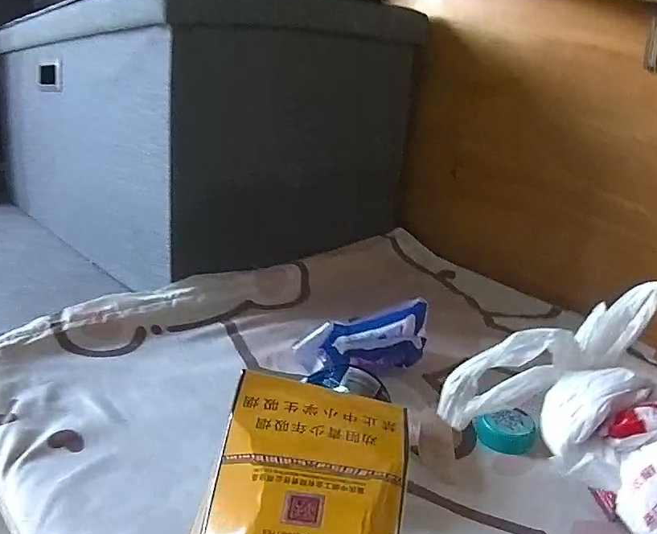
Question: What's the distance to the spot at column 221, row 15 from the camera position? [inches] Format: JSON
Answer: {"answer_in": 21.7}

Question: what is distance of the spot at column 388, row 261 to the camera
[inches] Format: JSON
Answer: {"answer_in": 31.1}

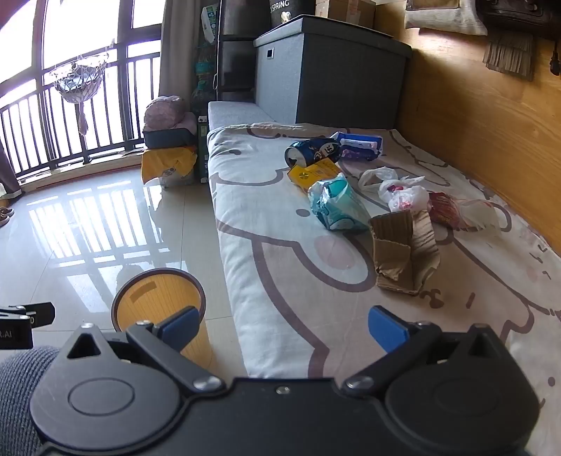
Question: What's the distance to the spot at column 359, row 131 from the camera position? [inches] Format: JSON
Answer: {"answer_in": 28.4}

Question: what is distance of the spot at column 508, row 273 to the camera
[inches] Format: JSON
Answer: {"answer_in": 11.4}

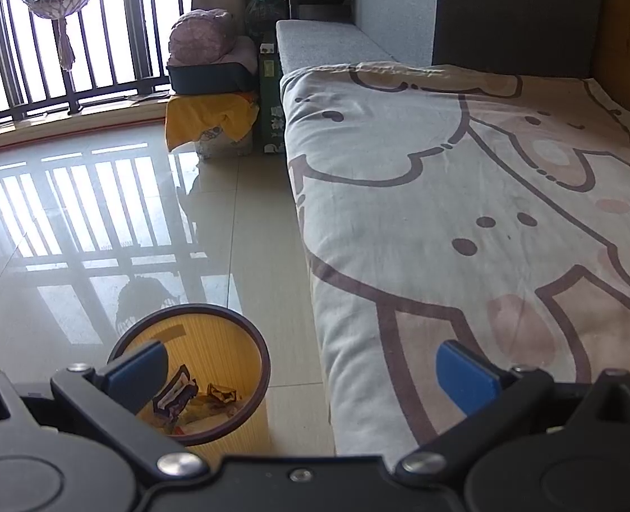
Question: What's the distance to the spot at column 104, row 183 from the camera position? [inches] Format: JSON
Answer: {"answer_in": 59.2}

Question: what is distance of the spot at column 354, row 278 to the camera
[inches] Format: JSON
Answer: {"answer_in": 11.0}

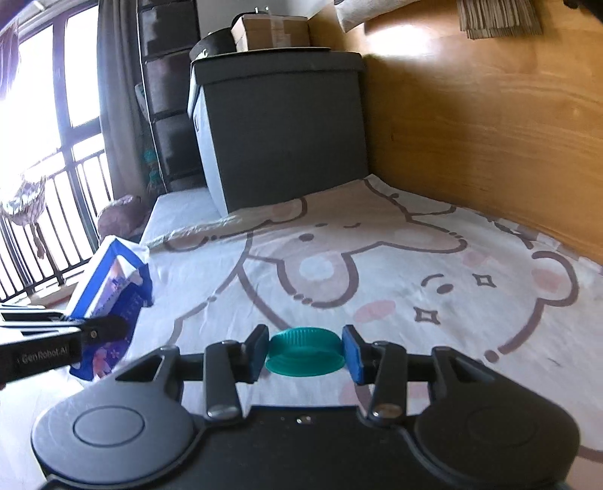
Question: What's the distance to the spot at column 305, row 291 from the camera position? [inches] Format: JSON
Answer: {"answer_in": 13.1}

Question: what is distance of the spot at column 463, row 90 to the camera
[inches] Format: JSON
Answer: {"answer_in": 13.7}

